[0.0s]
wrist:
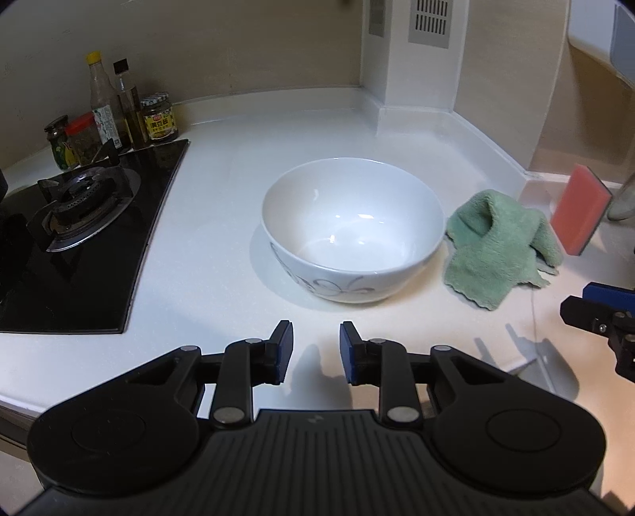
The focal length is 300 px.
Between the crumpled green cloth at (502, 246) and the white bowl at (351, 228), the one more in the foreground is the crumpled green cloth.
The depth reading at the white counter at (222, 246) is 30 cm.
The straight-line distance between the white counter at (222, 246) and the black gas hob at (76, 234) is 23 cm.
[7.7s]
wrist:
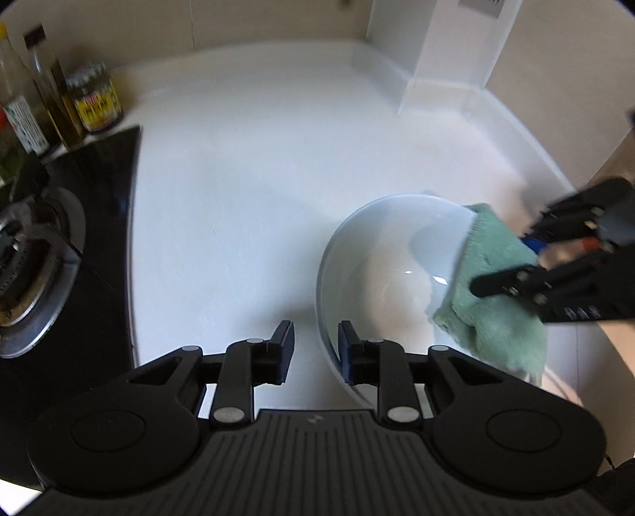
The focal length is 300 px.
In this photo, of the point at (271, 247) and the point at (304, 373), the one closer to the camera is the point at (304, 373).
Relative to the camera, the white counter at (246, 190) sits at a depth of 29 cm.
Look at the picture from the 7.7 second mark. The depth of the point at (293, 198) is 28 cm.
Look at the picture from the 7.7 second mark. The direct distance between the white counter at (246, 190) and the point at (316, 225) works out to 8 cm.
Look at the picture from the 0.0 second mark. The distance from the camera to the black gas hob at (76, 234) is 30 cm.
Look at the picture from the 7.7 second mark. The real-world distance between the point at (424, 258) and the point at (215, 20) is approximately 40 cm.
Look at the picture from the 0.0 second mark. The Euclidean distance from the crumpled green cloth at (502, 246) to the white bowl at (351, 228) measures 15 cm.
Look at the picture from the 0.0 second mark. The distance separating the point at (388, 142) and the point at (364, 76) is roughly 17 cm.
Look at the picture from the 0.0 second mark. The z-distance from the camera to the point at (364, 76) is 51 cm.
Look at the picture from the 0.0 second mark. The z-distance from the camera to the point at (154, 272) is 28 cm.
